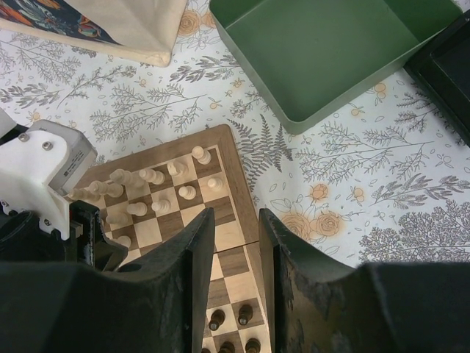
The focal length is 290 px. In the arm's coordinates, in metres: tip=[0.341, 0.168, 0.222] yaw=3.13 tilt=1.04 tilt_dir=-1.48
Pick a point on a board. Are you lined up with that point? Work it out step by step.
Board: at (236, 286)
Where the gripper would land if lowered vertically: (268, 221)
Offset right in the picture ~ -0.037 m
Offset up in the picture ~ -0.072 m
Picture right, in the arm's axes = (cos(yaw), sin(yaw)) = (cos(3.13), sin(3.13)) = (-1.000, 0.012)
Picture up, in the arm's axes = (-sin(yaw), cos(yaw)) = (-0.012, -1.000)
Move = offset right * picture right + offset up * picture up = -0.037 * (-1.000, 0.012) + (-0.072) * (-0.012, -1.000) = (0.038, 0.072) m
Target = tip + move = (0.341, 0.168) + (0.038, 0.072) = (0.379, 0.240) m
Distance to move = sqrt(0.038**2 + 0.072**2) = 0.081 m
Lined up (within 0.02 m)? 0.081 >= 0.02, so no
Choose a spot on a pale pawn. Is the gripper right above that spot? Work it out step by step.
Pale pawn: at (201, 154)
Where the gripper would land if lowered vertically: (268, 221)
Offset right in the picture ~ -0.066 m
Offset up in the picture ~ 0.072 m
Picture right, in the arm's axes = (cos(yaw), sin(yaw)) = (cos(3.13), sin(3.13)) = (-1.000, 0.012)
Picture up, in the arm's axes = (-sin(yaw), cos(yaw)) = (-0.012, -1.000)
Move = offset right * picture right + offset up * picture up = -0.066 * (-1.000, 0.012) + 0.072 * (-0.012, -1.000) = (0.065, -0.073) m
Target = tip + move = (0.341, 0.168) + (0.065, -0.073) = (0.406, 0.095) m
Distance to move = sqrt(0.065**2 + (-0.073)**2) = 0.098 m
Lined up (within 0.02 m)? 0.098 >= 0.02, so no
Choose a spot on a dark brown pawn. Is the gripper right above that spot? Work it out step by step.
Dark brown pawn: at (217, 318)
Where the gripper would land if lowered vertically: (268, 221)
Offset right in the picture ~ -0.056 m
Offset up in the picture ~ -0.105 m
Picture right, in the arm's axes = (cos(yaw), sin(yaw)) = (cos(3.13), sin(3.13)) = (-1.000, 0.012)
Picture up, in the arm's axes = (-sin(yaw), cos(yaw)) = (-0.012, -1.000)
Move = offset right * picture right + offset up * picture up = -0.056 * (-1.000, 0.012) + (-0.105) * (-0.012, -1.000) = (0.057, 0.104) m
Target = tip + move = (0.341, 0.168) + (0.057, 0.104) = (0.398, 0.272) m
Distance to move = sqrt(0.057**2 + 0.104**2) = 0.119 m
Lined up (within 0.02 m)? 0.119 >= 0.02, so no
